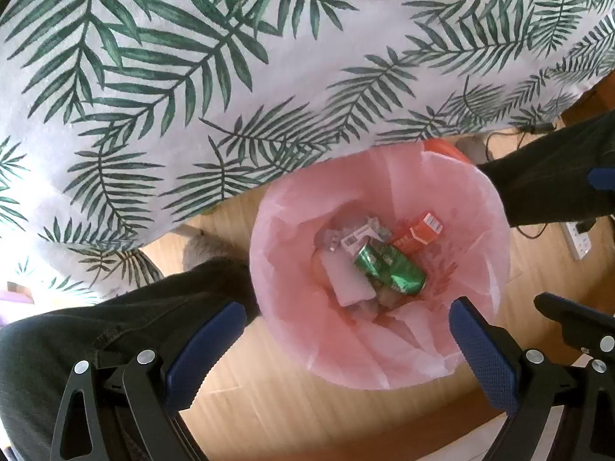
Operator: In the robot's view, is the red carton @ (416,234) wider than 2 cm?
(1) No (2) Yes
Robot: (2)
Operator: Going by the picture alone, is the red carton @ (416,234) up or down from the pink bag @ (406,348)? Pick one.
(1) down (2) up
Robot: (2)
Operator: Does the pink bag @ (406,348) have to shift right or left so it's in the horizontal middle of the photo?
(1) left (2) right
Robot: (1)
